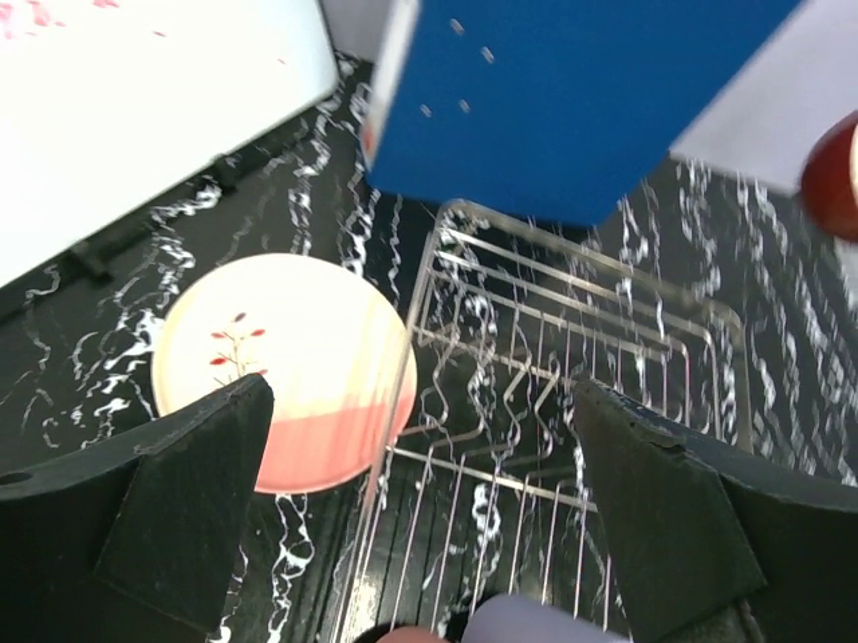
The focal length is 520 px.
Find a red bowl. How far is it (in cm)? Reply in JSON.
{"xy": [829, 177], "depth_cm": 35.8}
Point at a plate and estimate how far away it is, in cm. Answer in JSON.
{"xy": [296, 320], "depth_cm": 45.1}
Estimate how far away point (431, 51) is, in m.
0.42
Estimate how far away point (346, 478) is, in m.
0.40
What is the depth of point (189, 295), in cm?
42.7
